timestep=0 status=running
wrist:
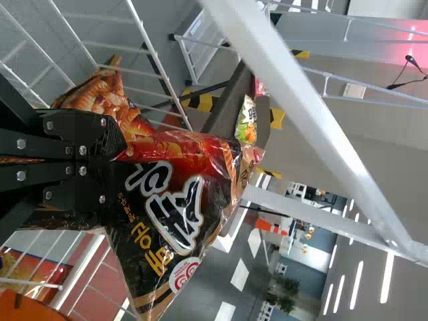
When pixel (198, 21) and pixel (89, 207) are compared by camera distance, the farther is pixel (198, 21).
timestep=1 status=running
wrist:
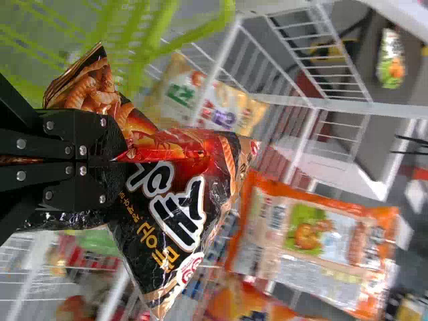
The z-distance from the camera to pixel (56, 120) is 0.11 m.
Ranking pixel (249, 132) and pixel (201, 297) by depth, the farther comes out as pixel (249, 132).
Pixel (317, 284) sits 0.36 m from the camera.
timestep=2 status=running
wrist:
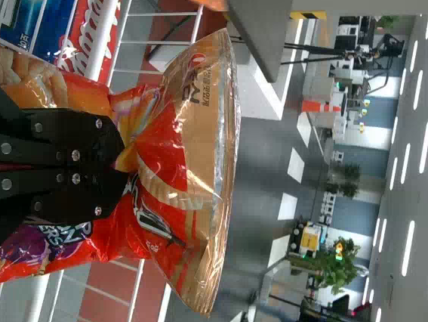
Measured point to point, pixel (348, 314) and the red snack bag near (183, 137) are 5.82 m apart.
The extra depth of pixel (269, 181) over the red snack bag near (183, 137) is 4.73 m.
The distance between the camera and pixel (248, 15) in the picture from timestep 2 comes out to 1.03 m.
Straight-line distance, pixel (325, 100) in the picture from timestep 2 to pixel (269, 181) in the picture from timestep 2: 2.12 m.
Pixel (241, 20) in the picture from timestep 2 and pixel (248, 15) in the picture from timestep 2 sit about 0.07 m from each other.
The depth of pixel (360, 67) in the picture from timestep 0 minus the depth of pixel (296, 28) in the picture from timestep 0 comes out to -0.43 m.
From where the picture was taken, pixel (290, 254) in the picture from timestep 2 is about 7.12 m away.
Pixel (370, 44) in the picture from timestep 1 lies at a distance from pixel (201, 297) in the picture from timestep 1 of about 1.06 m.
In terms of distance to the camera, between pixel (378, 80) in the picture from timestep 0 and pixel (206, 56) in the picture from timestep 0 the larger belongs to pixel (206, 56) in the picture from timestep 0.
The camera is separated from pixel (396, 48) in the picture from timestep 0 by 1.70 m.
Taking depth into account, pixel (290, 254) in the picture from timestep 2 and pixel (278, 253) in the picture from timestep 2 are 1.13 m apart.
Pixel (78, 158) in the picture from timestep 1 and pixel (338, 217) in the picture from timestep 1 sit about 0.34 m from each other.
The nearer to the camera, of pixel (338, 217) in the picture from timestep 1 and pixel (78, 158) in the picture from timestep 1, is pixel (78, 158) in the picture from timestep 1.
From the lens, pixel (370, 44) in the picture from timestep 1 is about 0.99 m away.
